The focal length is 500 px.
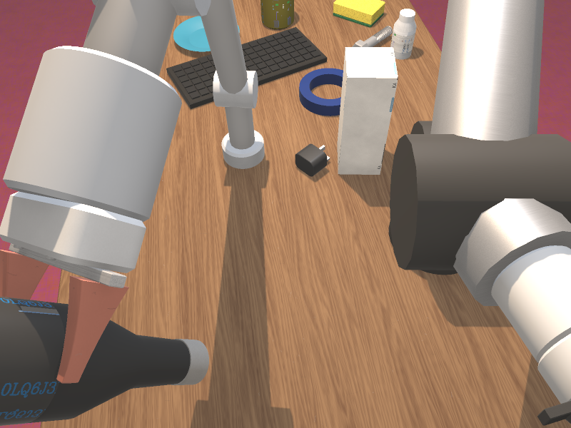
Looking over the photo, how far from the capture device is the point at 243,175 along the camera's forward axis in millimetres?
832

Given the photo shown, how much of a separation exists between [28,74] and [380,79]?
2051mm

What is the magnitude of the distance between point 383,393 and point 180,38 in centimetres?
83.2

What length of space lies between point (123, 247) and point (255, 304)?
1.487ft

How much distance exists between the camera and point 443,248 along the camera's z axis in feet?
1.156

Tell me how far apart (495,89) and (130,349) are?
31.8cm

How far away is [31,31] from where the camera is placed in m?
2.432

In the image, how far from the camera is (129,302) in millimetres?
689

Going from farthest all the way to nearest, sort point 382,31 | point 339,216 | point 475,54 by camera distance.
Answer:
point 382,31 > point 339,216 > point 475,54

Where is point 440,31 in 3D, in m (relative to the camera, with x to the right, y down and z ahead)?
(0.740, -0.872, 2.360)

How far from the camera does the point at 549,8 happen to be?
8.072 ft

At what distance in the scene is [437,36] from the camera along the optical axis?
233.1 cm

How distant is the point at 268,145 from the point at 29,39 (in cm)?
206.5

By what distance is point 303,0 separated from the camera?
1.177 metres

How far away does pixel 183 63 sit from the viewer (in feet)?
3.287

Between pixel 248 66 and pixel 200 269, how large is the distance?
46.8 cm

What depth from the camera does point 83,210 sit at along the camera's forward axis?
228mm

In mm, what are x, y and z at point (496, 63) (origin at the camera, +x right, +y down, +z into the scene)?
(165, -118, 387)

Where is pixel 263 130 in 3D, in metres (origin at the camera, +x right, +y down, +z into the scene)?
(-0.040, -0.152, 0.900)

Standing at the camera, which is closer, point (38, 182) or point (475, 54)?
point (38, 182)

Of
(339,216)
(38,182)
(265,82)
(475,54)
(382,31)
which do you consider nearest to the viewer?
(38,182)

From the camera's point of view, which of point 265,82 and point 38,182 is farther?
point 265,82

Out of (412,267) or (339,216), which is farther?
(339,216)
